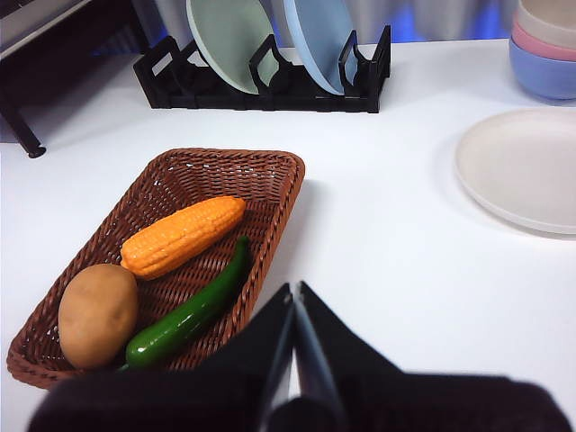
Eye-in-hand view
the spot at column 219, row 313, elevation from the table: 2.6 cm
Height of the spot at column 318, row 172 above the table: 0.0 cm
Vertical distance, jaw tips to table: 22.9 cm
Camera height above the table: 33.6 cm
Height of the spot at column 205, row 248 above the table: 2.5 cm
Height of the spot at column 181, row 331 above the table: 4.4 cm
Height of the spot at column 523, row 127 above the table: 1.5 cm
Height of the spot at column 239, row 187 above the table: 2.6 cm
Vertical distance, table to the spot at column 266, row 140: 0.0 cm
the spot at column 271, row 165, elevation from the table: 5.5 cm
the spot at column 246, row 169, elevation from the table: 4.7 cm
